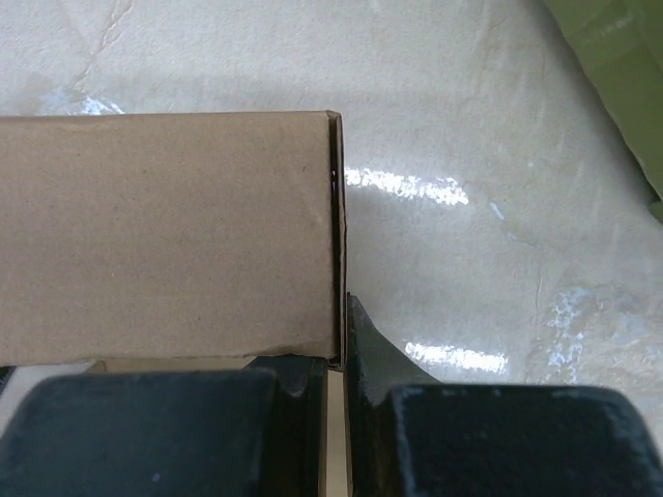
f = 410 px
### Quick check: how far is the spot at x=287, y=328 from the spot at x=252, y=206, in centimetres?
2.9

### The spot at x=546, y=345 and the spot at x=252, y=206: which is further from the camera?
spot at x=546, y=345

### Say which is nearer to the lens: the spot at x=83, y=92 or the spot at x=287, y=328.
spot at x=287, y=328

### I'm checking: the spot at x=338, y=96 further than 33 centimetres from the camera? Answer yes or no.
no

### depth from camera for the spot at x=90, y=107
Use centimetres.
19.1

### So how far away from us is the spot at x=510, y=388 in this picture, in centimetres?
3.3

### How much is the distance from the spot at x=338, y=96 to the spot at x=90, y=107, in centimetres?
11.8

